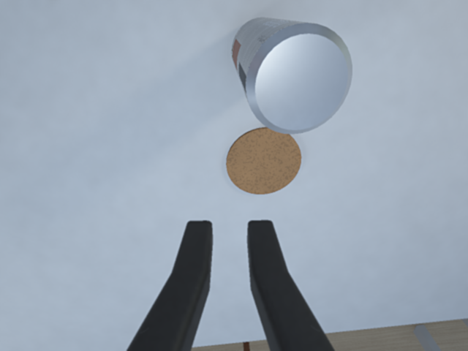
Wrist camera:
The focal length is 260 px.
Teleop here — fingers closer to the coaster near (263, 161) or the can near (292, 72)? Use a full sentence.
Of the coaster near (263, 161) and the can near (292, 72), the one closer to the gripper's fingertips is the can.
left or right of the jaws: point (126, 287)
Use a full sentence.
Relative to the gripper, point (126, 287) is on the left.
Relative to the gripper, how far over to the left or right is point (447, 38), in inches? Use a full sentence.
Centering the tool tip on point (447, 38) calls for a sideways translation of 8.0 inches to the right.
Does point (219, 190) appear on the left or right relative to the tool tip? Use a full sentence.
Relative to the gripper, point (219, 190) is on the left.
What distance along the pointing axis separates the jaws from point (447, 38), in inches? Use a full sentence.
The remaining forward travel before the fingers are even with point (447, 38) is 7.8 inches.
